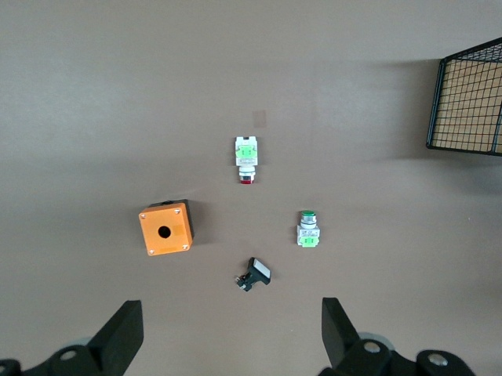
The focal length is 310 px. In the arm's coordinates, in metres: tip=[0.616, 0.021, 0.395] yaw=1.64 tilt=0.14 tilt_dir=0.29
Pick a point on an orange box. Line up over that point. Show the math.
Orange box: at (166, 221)
Spot straight below the gripper: (241, 179)
Offset right in the picture ≈ -0.126 m
Offset up in the picture ≈ -0.062 m
Picture right, in the arm's axes = (cos(yaw), sin(yaw)) = (cos(1.64), sin(1.64)) = (-0.069, 0.998)
Picture up, in the arm's axes = (-sin(yaw), cos(yaw)) = (-0.998, -0.069)
Move = offset right × picture right + offset up × picture up = -0.126 × (-0.069, 0.998) + (-0.062) × (-0.998, -0.069) = (0.071, -0.121) m
Goal = tip + move = (0.616, 0.021) + (0.071, -0.121) = (0.687, -0.100) m
Distance to move = √(0.071² + (-0.121)²) = 0.140 m
Lined up before moving (within 0.02 m)? 0.140 ≥ 0.02, so no
